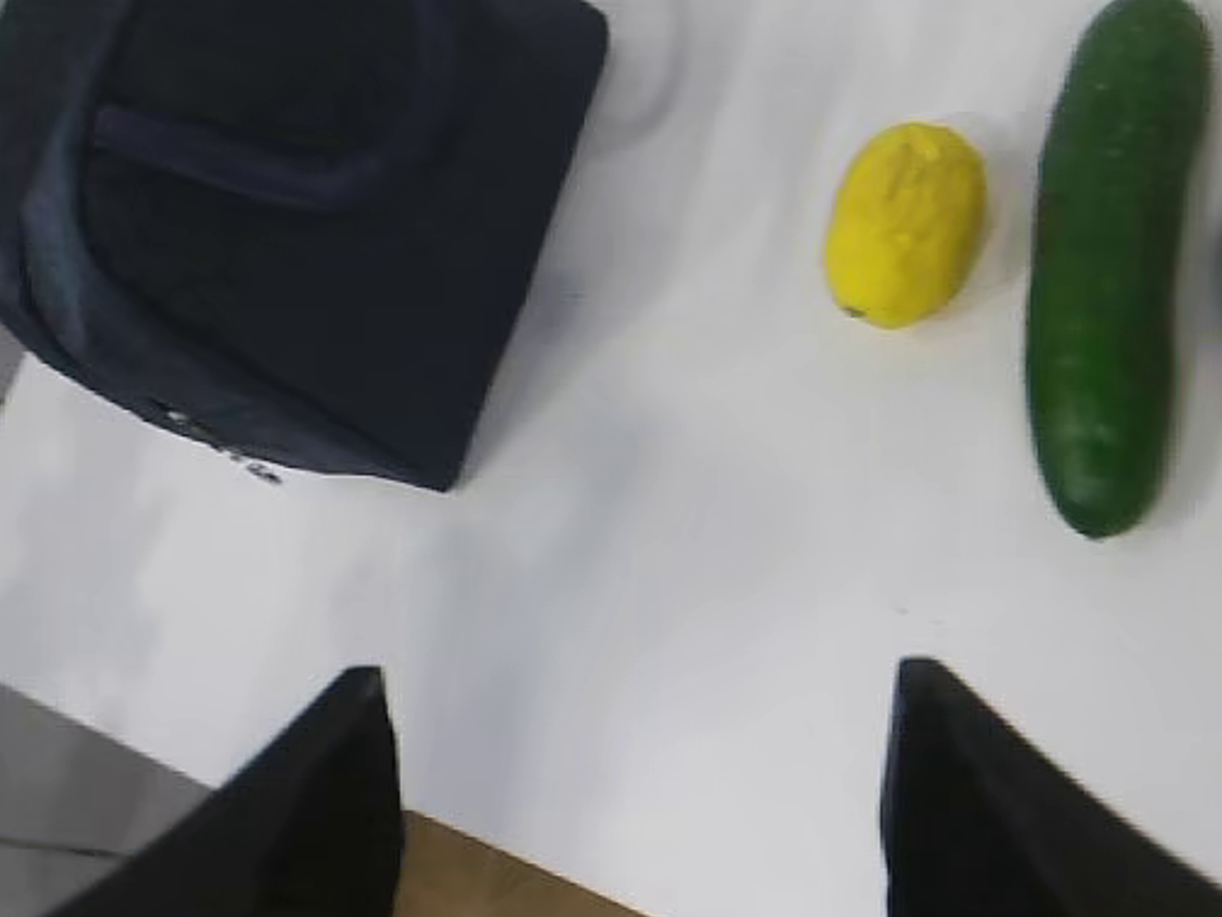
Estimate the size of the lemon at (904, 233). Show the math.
Physical size: about 6.8 cm
Edge pixels: (878, 327), (935, 124)
Size in the image = sqrt((935 - 878)^2 + (327 - 124)^2) = 211 px
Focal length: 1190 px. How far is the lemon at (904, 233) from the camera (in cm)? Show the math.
Depth = focal length * physical size / size in the image = 1190 * 6.8 / 211 = 38.4 cm
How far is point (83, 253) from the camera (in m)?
0.379
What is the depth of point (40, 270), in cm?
39.8
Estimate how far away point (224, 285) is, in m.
0.410
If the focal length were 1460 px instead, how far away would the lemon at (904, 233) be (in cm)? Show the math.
Depth = focal length * physical size / size in the image = 1460 * 6.8 / 211 = 47.1 cm
